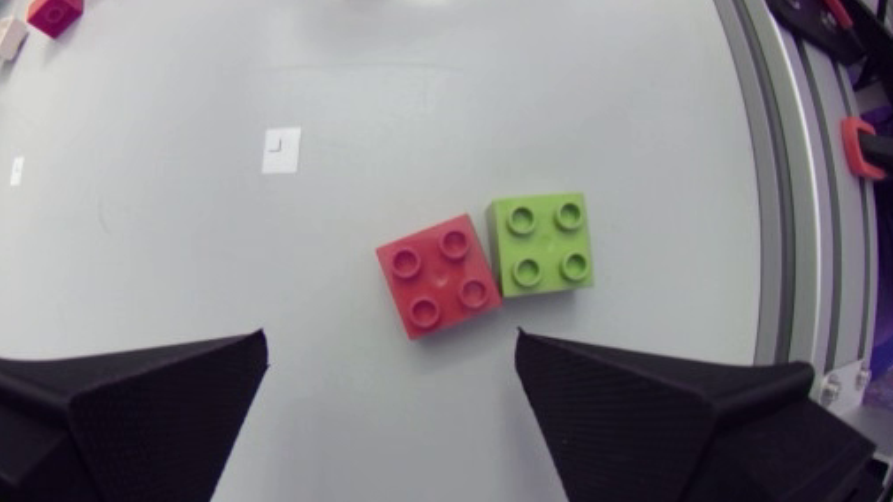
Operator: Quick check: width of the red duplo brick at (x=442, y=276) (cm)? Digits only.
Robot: 3
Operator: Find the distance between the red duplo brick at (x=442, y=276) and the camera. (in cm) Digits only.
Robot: 12
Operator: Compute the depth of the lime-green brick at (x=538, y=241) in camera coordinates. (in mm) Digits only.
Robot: 120
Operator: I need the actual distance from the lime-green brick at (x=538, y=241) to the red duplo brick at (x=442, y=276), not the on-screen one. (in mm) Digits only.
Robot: 32
